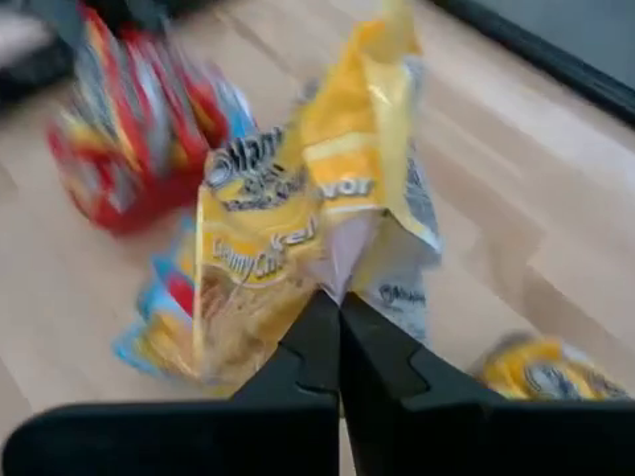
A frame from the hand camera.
Seen from the camera, of the point at (168, 300) and the point at (462, 347) the further one is the point at (462, 347).
The point at (507, 114) has a depth from the camera of 0.534 metres.
In camera coordinates, the point at (572, 321) has a depth of 0.415 metres.
The point at (307, 62) sits 0.563 metres from the camera.
The distance between the lens and the point at (277, 251) is 0.121 metres.
